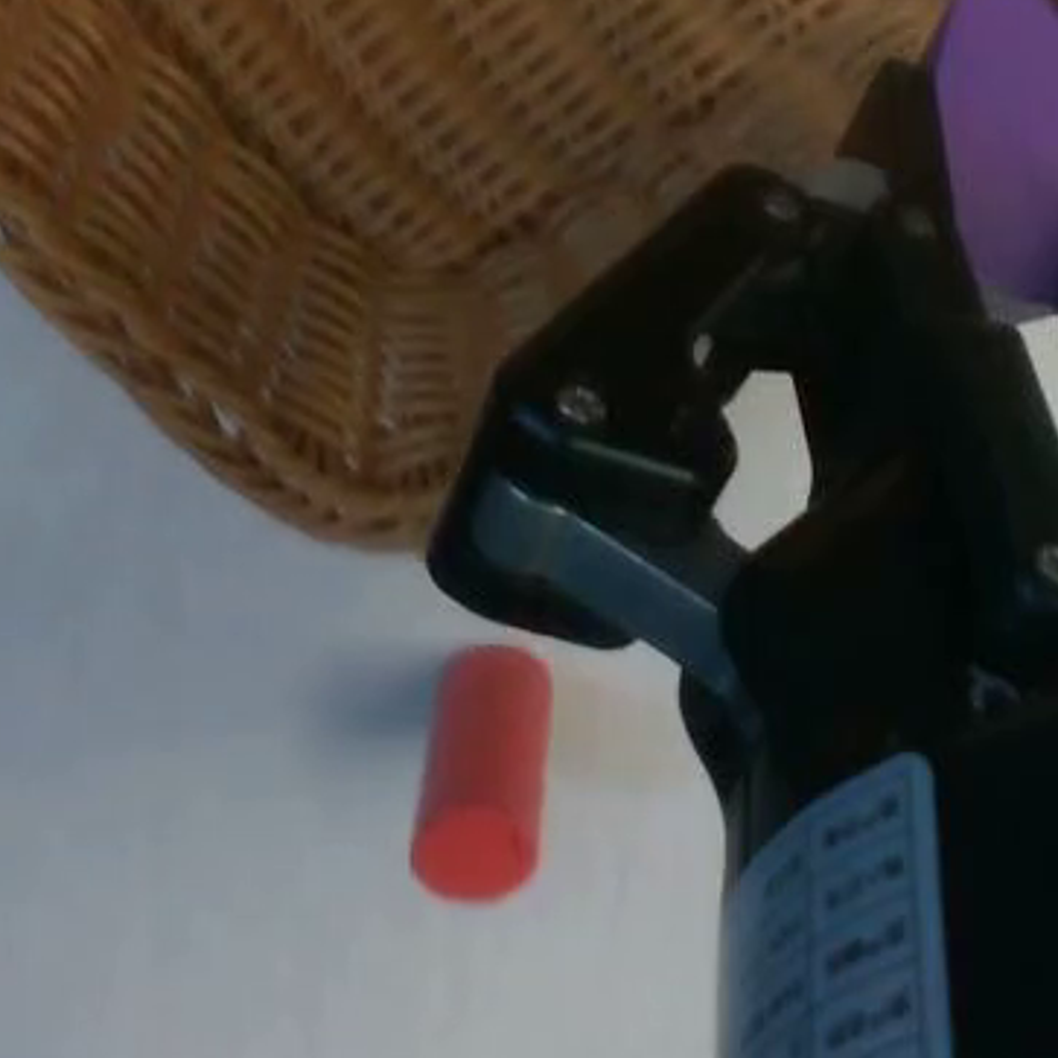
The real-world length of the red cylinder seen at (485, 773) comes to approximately 6.4 centimetres.
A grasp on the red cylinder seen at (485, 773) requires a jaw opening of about 2.7 centimetres.
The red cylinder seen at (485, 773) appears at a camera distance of 40.4 centimetres.
